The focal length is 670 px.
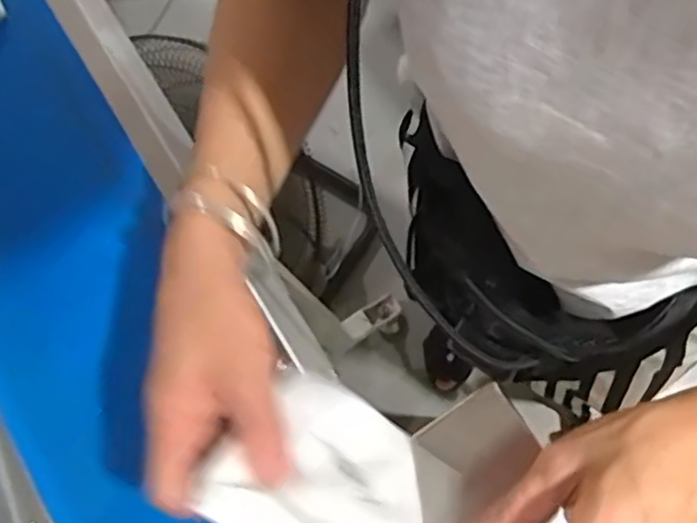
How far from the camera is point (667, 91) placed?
0.207 m

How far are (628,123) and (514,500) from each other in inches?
6.64

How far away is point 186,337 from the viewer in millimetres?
336

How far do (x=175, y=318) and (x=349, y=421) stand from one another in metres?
0.116

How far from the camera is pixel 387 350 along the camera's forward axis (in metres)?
1.331

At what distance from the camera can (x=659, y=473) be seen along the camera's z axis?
10.27 inches

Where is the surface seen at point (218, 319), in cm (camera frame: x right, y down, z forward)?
(-6.1, 2.8, 34.1)

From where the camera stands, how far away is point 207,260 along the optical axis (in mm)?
349

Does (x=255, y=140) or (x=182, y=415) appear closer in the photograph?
(x=182, y=415)

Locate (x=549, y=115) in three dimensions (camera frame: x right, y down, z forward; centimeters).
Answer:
(7.5, -5.4, 23.9)

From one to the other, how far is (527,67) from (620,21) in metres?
0.038

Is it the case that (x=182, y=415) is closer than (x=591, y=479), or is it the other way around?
(x=591, y=479)

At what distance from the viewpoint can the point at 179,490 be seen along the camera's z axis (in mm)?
319

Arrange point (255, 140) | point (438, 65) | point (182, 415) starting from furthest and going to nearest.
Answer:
point (255, 140)
point (182, 415)
point (438, 65)

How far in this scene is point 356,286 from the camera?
1.333 meters

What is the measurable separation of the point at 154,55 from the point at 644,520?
914 mm

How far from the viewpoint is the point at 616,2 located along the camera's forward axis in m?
0.196

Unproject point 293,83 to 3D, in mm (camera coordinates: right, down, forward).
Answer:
(-28, -99, 379)

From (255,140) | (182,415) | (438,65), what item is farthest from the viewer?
(255,140)

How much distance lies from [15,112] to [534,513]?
0.445 m

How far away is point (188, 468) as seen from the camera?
320 mm

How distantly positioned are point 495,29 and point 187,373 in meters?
0.210
